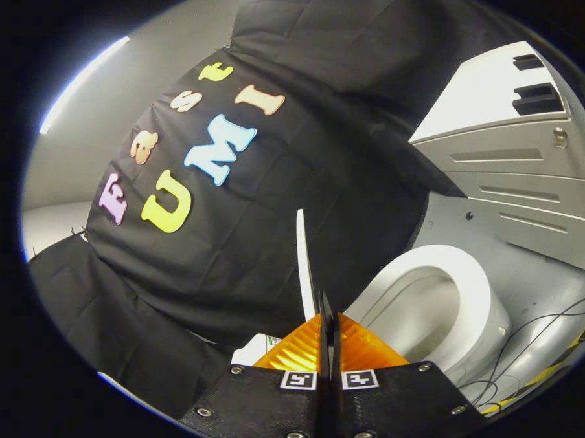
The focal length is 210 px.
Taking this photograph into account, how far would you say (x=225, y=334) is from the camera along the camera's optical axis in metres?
0.98

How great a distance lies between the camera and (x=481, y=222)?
0.62 metres

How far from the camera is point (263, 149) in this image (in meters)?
1.02

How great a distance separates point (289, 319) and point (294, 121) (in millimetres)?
1191

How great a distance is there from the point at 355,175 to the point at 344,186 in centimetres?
9.1

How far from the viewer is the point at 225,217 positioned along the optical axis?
101.4cm

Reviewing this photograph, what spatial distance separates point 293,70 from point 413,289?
1299mm

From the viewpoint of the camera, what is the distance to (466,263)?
10.03 inches

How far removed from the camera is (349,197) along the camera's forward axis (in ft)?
3.35

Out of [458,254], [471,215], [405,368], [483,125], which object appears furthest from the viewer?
[471,215]

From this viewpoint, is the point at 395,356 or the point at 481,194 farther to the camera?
the point at 481,194

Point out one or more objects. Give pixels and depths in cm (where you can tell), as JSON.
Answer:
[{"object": "thin lid", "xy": [303, 262]}, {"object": "seat", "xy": [471, 275], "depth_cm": 22.8}, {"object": "grey cabinet", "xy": [523, 178]}]

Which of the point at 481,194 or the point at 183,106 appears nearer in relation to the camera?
the point at 481,194

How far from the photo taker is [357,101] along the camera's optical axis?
2.958 feet

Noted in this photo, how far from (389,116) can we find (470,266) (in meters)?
0.94

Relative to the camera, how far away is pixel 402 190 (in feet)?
3.39

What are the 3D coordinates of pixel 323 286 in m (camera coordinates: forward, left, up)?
(1.002, -0.147, -0.389)

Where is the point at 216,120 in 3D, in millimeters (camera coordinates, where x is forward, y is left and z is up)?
(1028, 450, 628)
